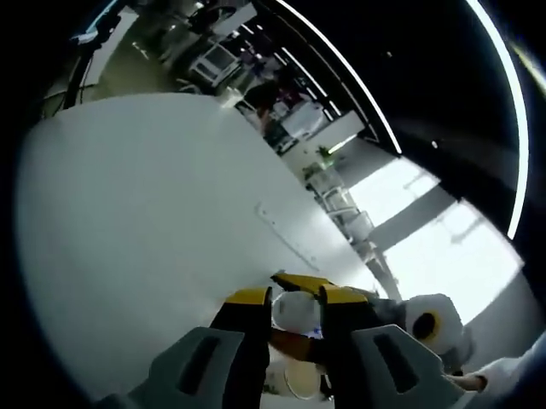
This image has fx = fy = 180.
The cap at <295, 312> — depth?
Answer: approximately 110 mm
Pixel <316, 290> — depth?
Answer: approximately 147 mm
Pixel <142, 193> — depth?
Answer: approximately 202 mm
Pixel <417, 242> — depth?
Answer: approximately 2351 mm
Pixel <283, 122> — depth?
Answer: approximately 2340 mm
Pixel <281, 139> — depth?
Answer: approximately 2605 mm
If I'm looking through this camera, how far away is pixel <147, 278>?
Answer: approximately 153 mm
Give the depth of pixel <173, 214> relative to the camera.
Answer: approximately 241 mm
